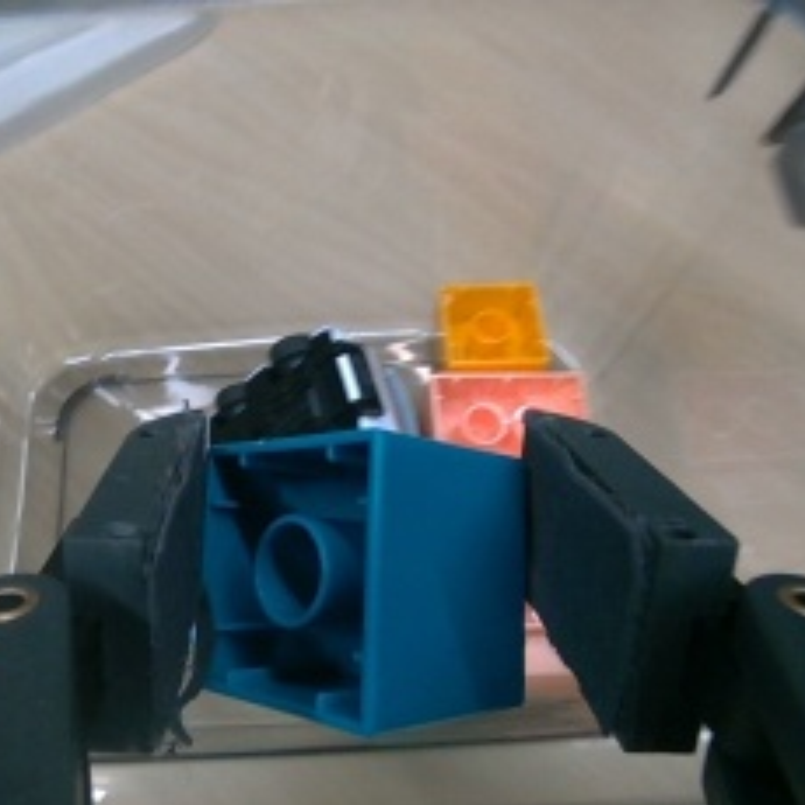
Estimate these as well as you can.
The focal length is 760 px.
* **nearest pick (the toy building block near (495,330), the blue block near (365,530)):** The blue block.
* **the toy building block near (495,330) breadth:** 0.03 meters.
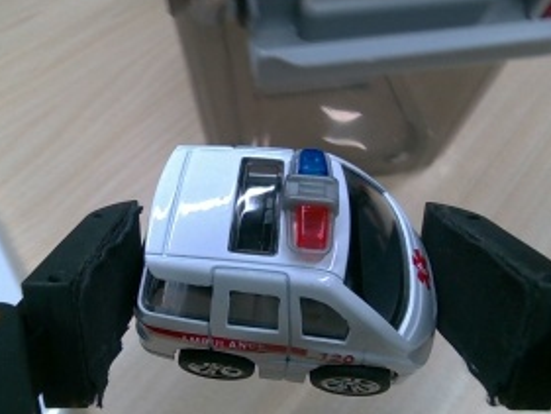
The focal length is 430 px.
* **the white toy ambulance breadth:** 0.06 meters.
